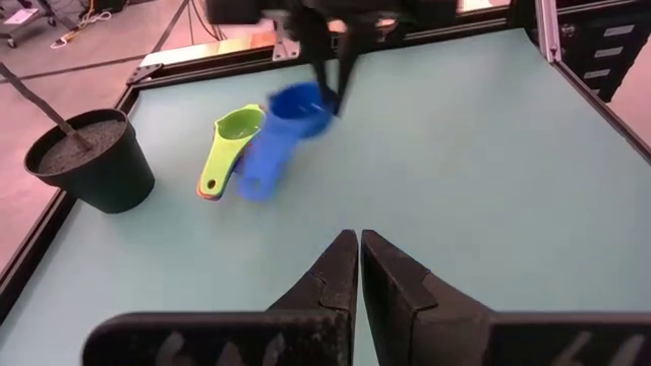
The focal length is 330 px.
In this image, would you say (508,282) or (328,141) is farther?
(328,141)

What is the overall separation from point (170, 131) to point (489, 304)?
51.1 cm

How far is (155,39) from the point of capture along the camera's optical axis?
3053 mm

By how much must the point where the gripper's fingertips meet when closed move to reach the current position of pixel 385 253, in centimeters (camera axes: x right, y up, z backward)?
(0.5, 0.2, 2.4)

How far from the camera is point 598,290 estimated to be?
0.29 m

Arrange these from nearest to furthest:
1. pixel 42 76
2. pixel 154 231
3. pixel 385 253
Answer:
pixel 385 253 → pixel 154 231 → pixel 42 76

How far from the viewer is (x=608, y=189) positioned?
349 mm

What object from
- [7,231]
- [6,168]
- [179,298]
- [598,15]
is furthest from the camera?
[6,168]

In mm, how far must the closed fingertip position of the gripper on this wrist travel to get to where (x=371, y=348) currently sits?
213

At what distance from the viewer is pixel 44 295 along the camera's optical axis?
368 millimetres

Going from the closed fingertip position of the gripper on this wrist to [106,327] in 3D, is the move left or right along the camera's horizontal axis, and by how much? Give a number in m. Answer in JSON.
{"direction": "left", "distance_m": 0.034}

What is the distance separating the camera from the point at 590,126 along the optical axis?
411 millimetres

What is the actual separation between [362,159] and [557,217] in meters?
0.23

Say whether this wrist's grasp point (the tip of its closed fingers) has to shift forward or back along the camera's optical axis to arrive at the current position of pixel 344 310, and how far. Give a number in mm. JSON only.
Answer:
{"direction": "back", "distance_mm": 52}

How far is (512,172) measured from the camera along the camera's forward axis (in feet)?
1.25

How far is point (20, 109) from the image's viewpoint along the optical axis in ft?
8.39

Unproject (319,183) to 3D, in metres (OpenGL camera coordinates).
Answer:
(-0.011, 0.004, -0.416)

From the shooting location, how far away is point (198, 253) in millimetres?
374

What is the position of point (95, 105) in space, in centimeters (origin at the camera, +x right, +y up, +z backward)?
(-174.3, 60.7, -243.7)

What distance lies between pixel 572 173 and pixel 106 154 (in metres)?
0.53

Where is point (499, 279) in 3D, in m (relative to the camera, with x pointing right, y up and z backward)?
(0.160, -0.087, -0.306)

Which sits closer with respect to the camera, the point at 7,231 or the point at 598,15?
the point at 598,15

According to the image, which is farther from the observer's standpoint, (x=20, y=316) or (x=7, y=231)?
(x=7, y=231)

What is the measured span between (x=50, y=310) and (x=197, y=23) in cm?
338.8

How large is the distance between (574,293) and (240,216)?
348 mm

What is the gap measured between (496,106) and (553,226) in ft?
0.66

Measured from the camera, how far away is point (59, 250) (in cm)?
40.9
